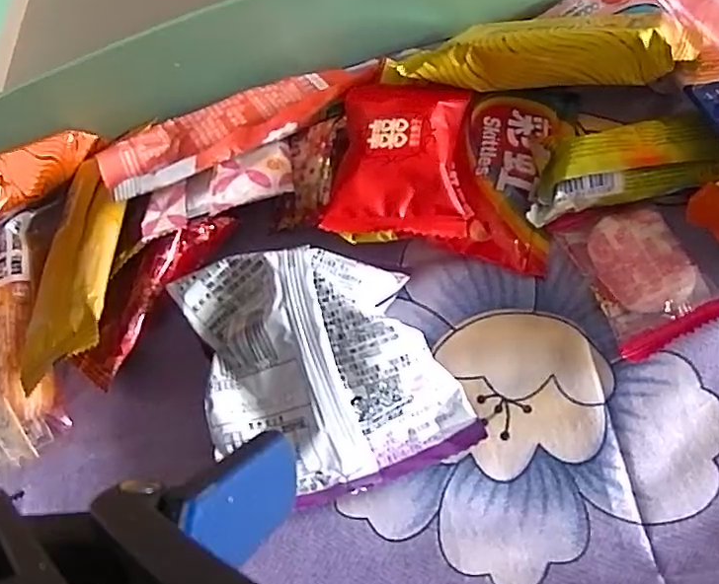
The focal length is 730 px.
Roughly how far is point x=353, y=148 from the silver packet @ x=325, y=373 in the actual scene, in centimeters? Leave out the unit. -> 8.4
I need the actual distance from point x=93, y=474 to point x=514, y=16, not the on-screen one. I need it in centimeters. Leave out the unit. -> 27.2
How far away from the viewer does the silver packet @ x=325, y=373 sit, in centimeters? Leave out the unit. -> 23.8
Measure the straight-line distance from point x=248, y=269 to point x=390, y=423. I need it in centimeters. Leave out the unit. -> 7.2
